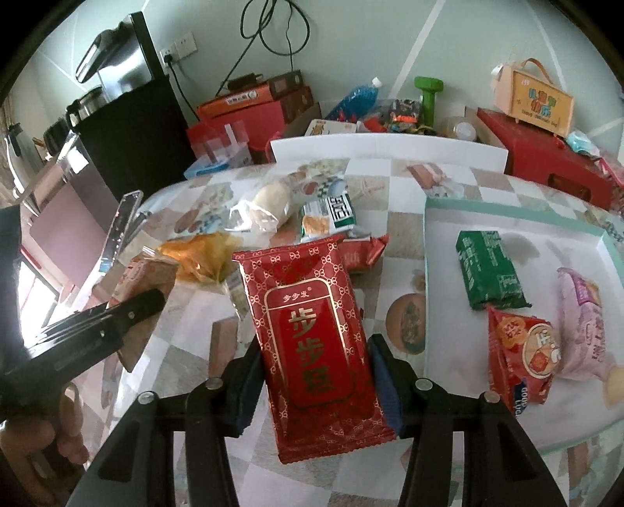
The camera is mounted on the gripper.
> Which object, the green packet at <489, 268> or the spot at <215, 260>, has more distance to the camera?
The spot at <215, 260>
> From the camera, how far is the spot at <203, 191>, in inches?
14.5in
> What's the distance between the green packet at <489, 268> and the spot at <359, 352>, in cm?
13.3cm
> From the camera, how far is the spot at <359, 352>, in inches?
4.0in
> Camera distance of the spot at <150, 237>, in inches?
12.2in
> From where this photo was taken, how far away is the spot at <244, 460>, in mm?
130mm
